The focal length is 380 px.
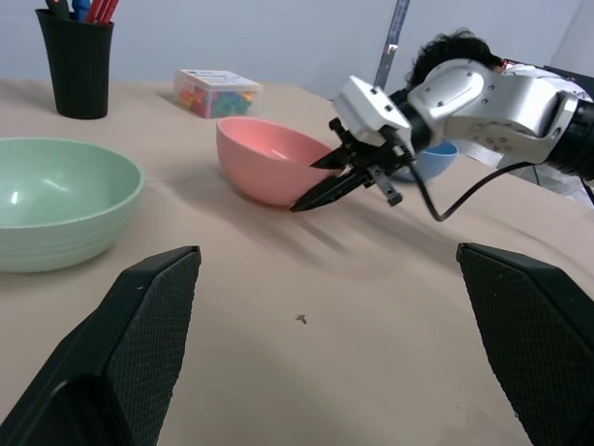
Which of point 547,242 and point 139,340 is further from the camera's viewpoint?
point 547,242

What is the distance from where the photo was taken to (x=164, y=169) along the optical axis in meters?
0.418

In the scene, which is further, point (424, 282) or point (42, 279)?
point (424, 282)

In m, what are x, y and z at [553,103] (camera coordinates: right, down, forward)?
(0.207, -0.097, 0.306)

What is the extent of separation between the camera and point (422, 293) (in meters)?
0.312

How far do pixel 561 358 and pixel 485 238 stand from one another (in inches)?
15.51

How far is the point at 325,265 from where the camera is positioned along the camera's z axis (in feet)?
1.055

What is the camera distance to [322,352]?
0.239 metres

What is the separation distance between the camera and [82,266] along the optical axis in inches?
10.19

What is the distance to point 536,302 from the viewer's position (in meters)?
0.071

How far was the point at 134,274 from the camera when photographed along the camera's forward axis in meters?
0.075

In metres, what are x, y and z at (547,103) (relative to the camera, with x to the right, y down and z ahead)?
(0.201, -0.096, 0.304)

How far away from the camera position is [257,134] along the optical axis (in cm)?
43.8

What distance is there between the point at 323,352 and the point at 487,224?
31.7cm

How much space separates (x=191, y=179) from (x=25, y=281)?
199mm

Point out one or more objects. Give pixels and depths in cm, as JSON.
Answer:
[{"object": "green bowl", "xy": [52, 208], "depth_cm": 30.5}, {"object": "pink bowl", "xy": [265, 160], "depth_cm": 33.6}]

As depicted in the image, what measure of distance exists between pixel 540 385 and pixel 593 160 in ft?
1.024

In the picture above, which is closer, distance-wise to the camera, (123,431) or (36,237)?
(123,431)
